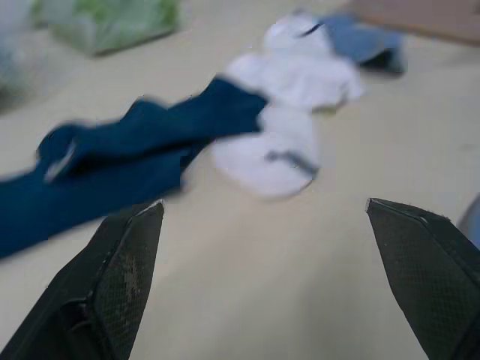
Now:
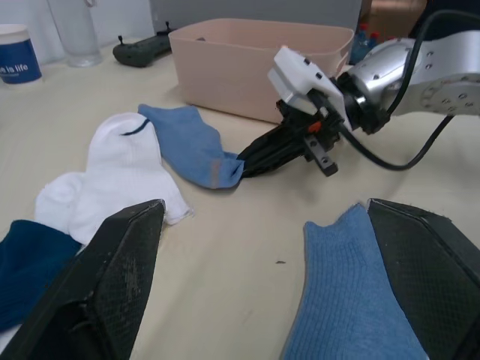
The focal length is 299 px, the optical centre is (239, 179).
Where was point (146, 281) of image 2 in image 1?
on the gripper
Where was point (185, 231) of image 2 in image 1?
[356, 110]
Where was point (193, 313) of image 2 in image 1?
[369, 163]
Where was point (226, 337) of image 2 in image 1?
[403, 184]
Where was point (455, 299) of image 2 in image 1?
on the gripper
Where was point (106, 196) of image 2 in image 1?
[283, 73]
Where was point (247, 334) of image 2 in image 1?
[424, 186]
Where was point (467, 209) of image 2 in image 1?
out of view
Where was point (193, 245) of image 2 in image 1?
[365, 120]
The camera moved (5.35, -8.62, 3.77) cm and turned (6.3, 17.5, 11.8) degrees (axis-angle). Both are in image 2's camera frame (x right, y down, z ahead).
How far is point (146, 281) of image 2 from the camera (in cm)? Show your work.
In image 1: it moves with the camera, so can't triangulate
Depth ≈ 8.1 cm
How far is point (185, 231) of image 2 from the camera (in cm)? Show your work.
In image 1: (356, 110)
Lens distortion: small
Corrected for the turn = (356, 110) rotated by (-6.3, -17.5, -11.8) degrees = (247, 135)
Disparity in y = 135 - 231 = -96 px
Pixels from centre = 135 - 179 = -44 px
Depth = (focal length * move down - pixels from centre * move ahead) / disparity = (299 * (-8.62) - (-44) * 3.77) / (-96) = (-2577.38 - (-165.88)) / (-96) = -2411.5 / (-96) = 25.1 cm
